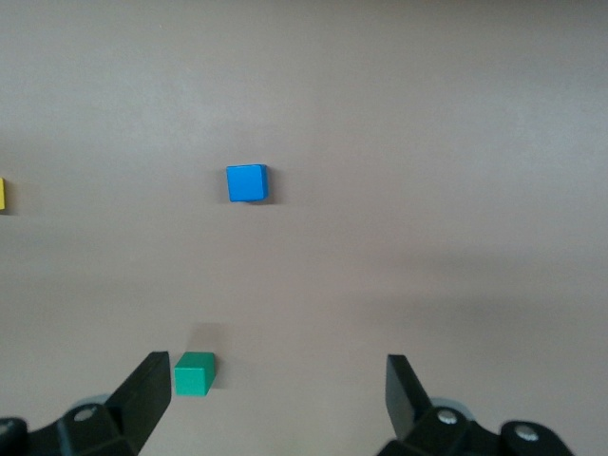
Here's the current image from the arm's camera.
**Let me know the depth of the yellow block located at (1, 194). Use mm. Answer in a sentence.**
The distance between the lens and the yellow block located at (1, 194) is 575 mm.

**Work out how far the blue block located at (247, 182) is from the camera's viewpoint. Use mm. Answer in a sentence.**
The z-distance from the camera to the blue block located at (247, 182) is 510 mm.

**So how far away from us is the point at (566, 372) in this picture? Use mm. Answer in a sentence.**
By my estimate, the point at (566, 372) is 597 mm from the camera.

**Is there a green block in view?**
Yes, there is a teal-green block near the left gripper finger.

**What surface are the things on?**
A plain, smooth greyish-beige surface

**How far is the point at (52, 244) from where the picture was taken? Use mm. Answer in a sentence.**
In this image, the depth of the point at (52, 244) is roughly 591 mm.

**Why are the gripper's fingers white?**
The gripper's fingers are actually black, not white.

